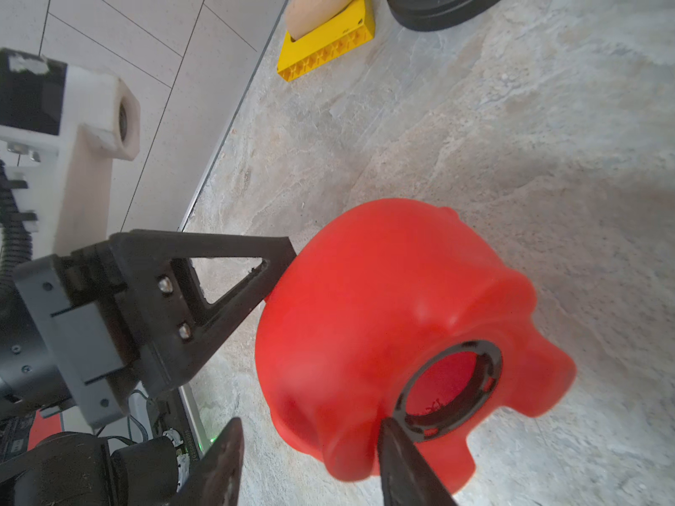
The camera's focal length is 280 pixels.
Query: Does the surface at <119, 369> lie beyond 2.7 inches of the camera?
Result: yes
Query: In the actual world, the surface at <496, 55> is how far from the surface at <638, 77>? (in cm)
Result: 6.7 centimetres
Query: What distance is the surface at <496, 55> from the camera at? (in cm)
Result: 18.8 centimetres
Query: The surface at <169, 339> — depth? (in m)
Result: 0.115 metres
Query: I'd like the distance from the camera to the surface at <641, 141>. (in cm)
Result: 14.5 centimetres
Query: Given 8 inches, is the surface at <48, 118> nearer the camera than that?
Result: yes
